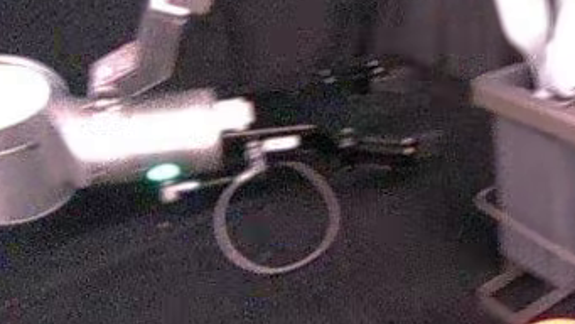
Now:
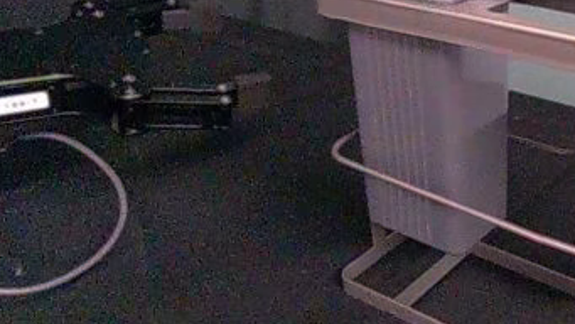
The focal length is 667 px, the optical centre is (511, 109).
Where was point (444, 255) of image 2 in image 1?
[556, 288]
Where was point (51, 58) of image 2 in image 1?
[299, 113]
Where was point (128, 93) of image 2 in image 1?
[346, 142]
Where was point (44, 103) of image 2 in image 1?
[293, 144]
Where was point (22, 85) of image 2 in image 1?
[282, 132]
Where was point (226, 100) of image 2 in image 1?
[410, 150]
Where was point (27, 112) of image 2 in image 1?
[283, 150]
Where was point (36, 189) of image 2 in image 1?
[276, 198]
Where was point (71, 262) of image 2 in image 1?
[297, 255]
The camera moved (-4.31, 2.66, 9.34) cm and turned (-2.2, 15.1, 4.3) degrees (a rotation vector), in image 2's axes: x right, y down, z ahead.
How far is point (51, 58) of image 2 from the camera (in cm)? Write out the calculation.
Match in image 1: (299, 113)
Lens distortion: too large to triangulate
Depth ~ 31.5 cm
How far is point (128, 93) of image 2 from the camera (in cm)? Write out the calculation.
Match in image 1: (346, 142)
Lens distortion: small
Without the rotation = (346, 142) rotated by (2.2, -15.1, -4.3) degrees = (144, 139)
Shift in y = 139 - 93 = 46 px
Pixels from centre = 139 - 109 = 30 px
Depth = (focal length * move down - pixels from centre * move ahead) / shift = (667 * 2.66 - 30 * 9.34) / 46 = (1774.22 - 280.2) / 46 = 1494.02 / 46 = 32.5 cm
